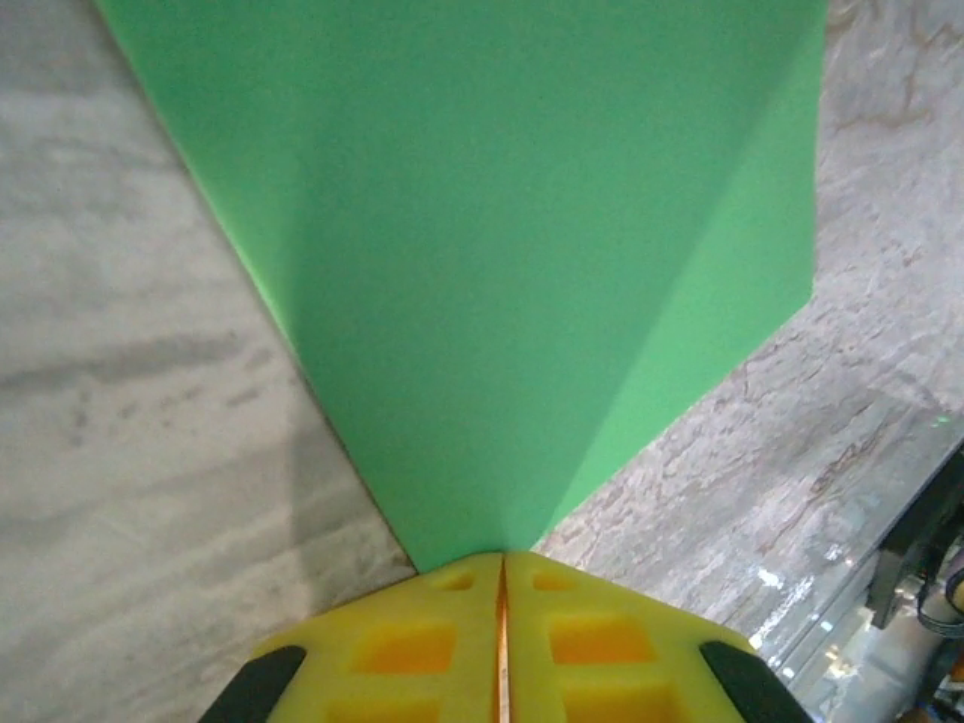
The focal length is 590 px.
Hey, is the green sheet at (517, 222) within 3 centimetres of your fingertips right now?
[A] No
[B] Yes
A

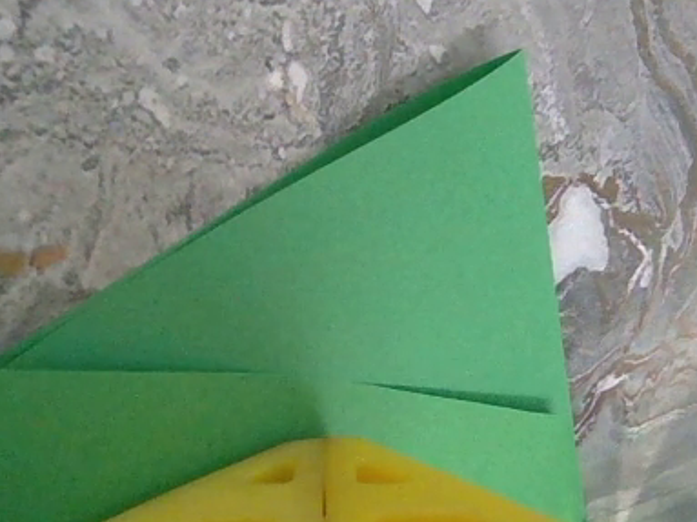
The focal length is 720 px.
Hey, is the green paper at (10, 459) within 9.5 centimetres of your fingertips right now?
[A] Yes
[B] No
A

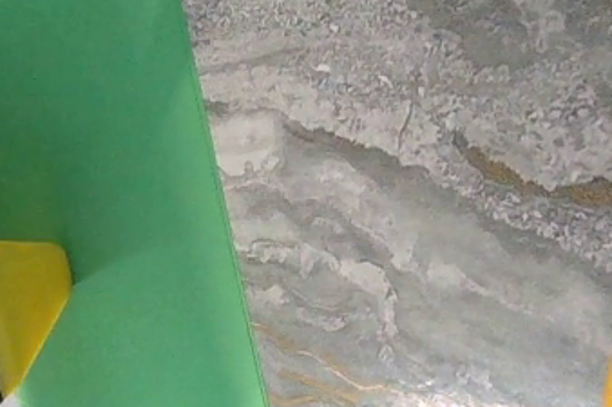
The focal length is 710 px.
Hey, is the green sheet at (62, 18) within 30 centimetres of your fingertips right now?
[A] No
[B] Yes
B

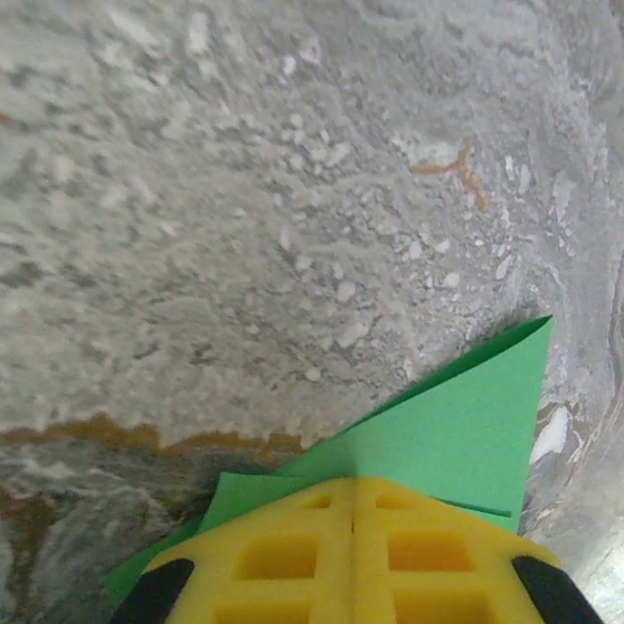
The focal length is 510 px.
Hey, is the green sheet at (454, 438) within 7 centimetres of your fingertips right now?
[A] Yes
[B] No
A

